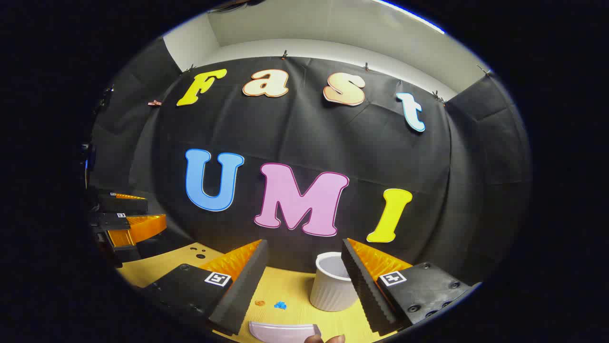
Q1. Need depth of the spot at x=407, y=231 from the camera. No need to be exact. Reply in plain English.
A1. The spot at x=407, y=231 has a depth from the camera of 59 cm.

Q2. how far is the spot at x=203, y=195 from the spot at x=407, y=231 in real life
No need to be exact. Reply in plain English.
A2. The distance of the spot at x=407, y=231 from the spot at x=203, y=195 is about 99 cm.

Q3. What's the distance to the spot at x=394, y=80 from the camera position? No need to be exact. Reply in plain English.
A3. The depth of the spot at x=394, y=80 is 58 cm.

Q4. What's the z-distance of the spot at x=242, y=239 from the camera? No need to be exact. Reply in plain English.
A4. The camera is separated from the spot at x=242, y=239 by 60 cm.

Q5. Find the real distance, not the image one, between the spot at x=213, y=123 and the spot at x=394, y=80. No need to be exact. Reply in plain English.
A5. A straight line from the spot at x=213, y=123 to the spot at x=394, y=80 would be 97 cm long.

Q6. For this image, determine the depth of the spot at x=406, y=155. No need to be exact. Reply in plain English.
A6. The distance from the camera to the spot at x=406, y=155 is 58 cm.

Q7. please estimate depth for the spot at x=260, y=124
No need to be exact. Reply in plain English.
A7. Relative to the camera, the spot at x=260, y=124 sits at a depth of 58 cm.

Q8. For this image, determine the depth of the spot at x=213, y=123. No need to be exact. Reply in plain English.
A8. The spot at x=213, y=123 is at a depth of 57 cm.

